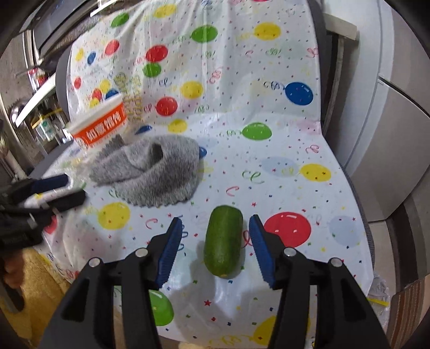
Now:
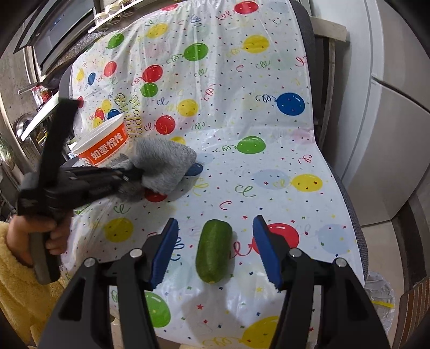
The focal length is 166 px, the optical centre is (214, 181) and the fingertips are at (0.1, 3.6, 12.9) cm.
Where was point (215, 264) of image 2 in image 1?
[228, 254]
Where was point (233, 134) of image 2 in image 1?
[238, 119]
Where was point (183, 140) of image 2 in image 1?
[185, 123]
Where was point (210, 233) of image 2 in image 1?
[223, 221]
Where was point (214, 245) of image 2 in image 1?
[226, 233]
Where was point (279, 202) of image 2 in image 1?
[289, 190]
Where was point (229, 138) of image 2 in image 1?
[234, 123]
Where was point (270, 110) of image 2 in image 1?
[278, 97]
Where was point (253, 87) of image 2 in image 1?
[261, 73]
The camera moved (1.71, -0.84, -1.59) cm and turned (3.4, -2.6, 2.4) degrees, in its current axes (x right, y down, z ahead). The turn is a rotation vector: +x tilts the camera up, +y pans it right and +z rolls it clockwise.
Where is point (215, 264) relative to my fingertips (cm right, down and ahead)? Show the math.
In image 1: (228, 254)
Lens distortion: small
Without the rotation = (228, 254) rotated by (-3.4, 2.6, -2.4) degrees = (240, 266)
Disparity in x = 240 - 215 = 25 px
Pixels from centre = 240 - 214 = 26 px
Depth = (focal length * move right - pixels from centre * move ahead) / disparity = (166 * 1.71 - 26 * (-1.59)) / 25 = (283.86 - (-41.34)) / 25 = 325.2 / 25 = 13.0 cm
Right of the camera: about 0.1 cm
Down from the camera: about 7.1 cm
From the fingertips = (right, down, depth) - fingertips = (0.1, 7.1, 13.0) - (0.1, 3.6, 12.9) = (0.0, 3.5, 0.1) cm
Would the fingertips close on that exact spot? no
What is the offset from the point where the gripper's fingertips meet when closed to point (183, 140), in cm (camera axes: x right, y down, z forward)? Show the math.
In image 1: (185, 123)
Lens distortion: small
Without the rotation = (185, 123) rotated by (-3.4, 2.6, -2.4) degrees = (191, 135)
Disparity in x = 191 - 183 = 8 px, too small to triangulate
Depth by eye: about 33.7 cm
Right of the camera: about -6.7 cm
Down from the camera: about -8.6 cm
From the fingertips = (right, down, depth) - fingertips = (-6.7, -8.6, 33.7) - (0.1, 3.6, 12.9) = (-6.8, -12.2, 20.8) cm
Would the fingertips close on that exact spot? no
